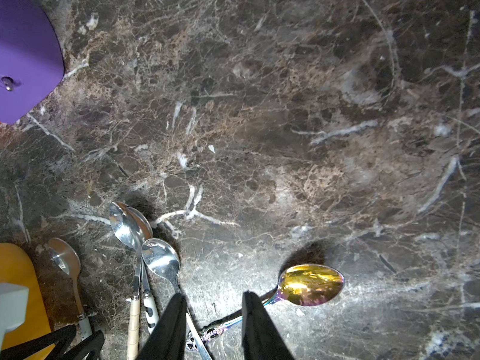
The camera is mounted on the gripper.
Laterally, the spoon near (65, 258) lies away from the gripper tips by 173 millimetres left.
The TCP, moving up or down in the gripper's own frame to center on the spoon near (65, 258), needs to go 90 millimetres down.
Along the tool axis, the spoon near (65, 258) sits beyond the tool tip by 112 millimetres.
